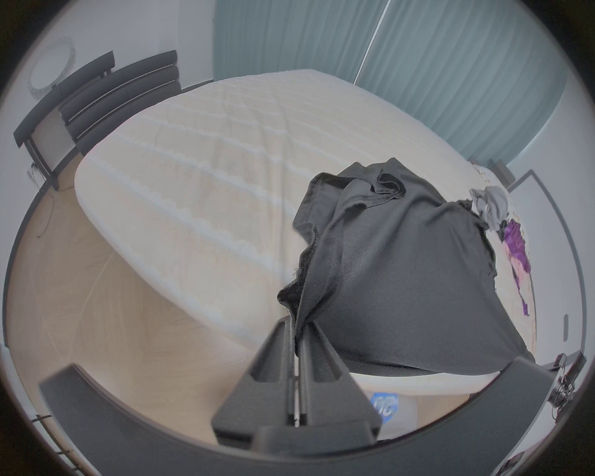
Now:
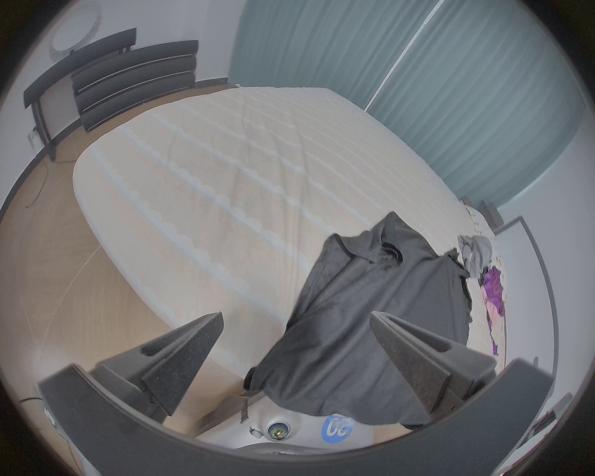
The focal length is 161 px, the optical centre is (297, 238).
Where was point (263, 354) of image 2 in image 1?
[250, 308]
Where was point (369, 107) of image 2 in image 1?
[356, 82]
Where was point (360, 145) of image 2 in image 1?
[348, 109]
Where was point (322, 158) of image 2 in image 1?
[305, 121]
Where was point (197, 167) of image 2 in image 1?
[181, 145]
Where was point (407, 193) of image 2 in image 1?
[405, 148]
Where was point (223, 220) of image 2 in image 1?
[205, 181]
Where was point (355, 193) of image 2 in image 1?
[344, 147]
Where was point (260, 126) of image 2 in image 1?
[240, 105]
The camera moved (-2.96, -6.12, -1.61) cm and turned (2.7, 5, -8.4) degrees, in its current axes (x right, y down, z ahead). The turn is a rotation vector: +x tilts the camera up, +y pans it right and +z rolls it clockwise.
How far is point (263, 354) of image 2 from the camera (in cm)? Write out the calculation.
Same point in image 1: (250, 308)
Lens distortion: too large to triangulate
Estimated depth: about 14.9 cm
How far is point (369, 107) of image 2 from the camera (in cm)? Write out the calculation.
Same point in image 1: (356, 82)
Lens distortion: too large to triangulate
Estimated depth: about 109.4 cm
